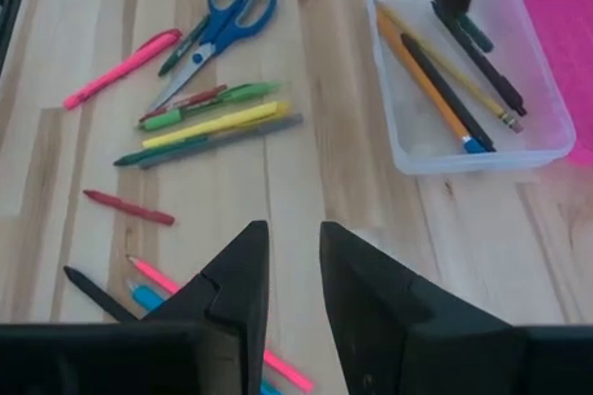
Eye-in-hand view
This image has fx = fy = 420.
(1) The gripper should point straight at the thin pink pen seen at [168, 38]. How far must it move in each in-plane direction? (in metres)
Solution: left by 0.099, then up by 0.028
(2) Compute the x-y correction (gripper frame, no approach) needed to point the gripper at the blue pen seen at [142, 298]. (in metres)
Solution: left by 0.095, then down by 0.151
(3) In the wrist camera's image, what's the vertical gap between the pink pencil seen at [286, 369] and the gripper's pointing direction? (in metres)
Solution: down by 0.177
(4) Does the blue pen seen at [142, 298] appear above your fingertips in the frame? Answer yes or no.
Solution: No.
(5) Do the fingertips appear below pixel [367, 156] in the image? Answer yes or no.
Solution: Yes.
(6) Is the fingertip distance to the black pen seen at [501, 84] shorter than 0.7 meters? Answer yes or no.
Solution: Yes.
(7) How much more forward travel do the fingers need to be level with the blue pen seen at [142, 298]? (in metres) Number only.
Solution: 0.166
